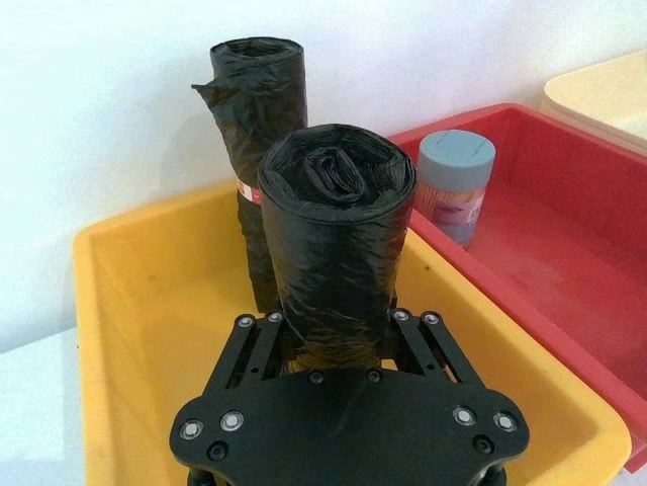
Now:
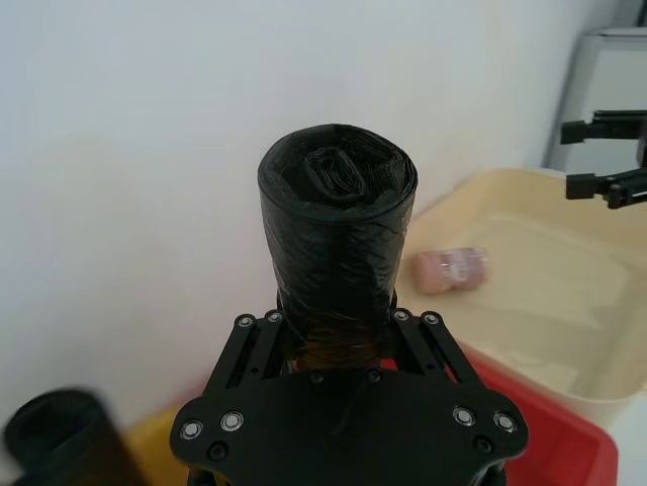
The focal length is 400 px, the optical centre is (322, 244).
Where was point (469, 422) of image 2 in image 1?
on the gripper
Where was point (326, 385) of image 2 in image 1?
on the gripper
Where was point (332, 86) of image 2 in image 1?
out of view
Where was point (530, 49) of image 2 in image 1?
out of view
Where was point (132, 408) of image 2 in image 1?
hidden
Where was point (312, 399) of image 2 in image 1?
on the gripper
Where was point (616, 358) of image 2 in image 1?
out of view
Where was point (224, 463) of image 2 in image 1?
on the gripper
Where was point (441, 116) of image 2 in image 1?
out of view
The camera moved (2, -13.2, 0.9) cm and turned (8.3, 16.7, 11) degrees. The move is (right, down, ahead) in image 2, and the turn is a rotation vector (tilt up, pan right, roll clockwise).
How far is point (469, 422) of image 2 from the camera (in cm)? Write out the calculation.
Same point in image 1: it moves with the camera, so can't triangulate
Estimated depth ≈ 10.1 cm
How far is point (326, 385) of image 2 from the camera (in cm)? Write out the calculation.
Same point in image 1: it moves with the camera, so can't triangulate
Estimated depth ≈ 11.4 cm
